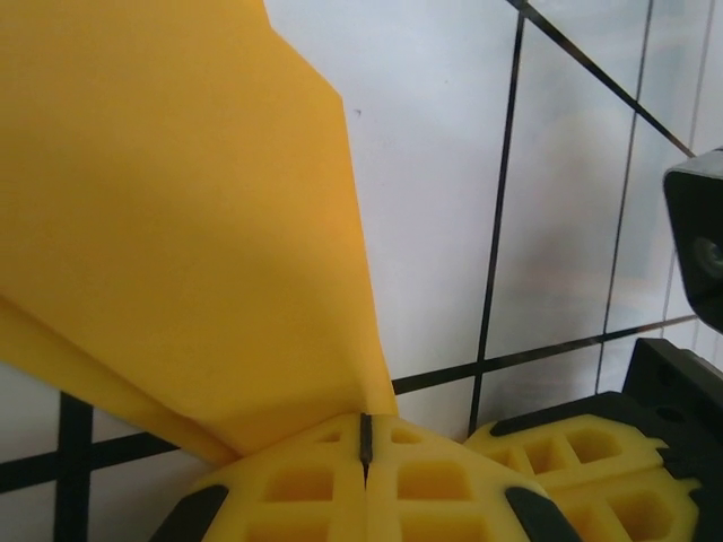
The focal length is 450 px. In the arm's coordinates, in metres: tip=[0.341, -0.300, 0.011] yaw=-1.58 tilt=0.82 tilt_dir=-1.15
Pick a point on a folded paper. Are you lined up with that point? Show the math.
Folded paper: at (181, 226)
Where the gripper would land if lowered straight down: (354, 430)
Gap right in the image ≈ -0.037 m
Gap up in the image ≈ 0.046 m
Image right, in the arm's axes = (cos(yaw), sin(yaw)) = (cos(-1.58), sin(-1.58)) = (-0.009, -1.000)
Image up, in the arm's axes = (-sin(yaw), cos(yaw)) = (1.000, -0.009)
Move = gap right × image right + gap up × image up = -0.037 × (-0.009, -1.000) + 0.046 × (1.000, -0.009) = (0.046, 0.037) m
Goal = tip + move = (0.341, -0.300) + (0.046, 0.037) = (0.387, -0.263) m
Distance to move = √(0.046² + 0.037²) = 0.059 m
Lined up (within 0.02 m)? 0.059 ≥ 0.02, so no
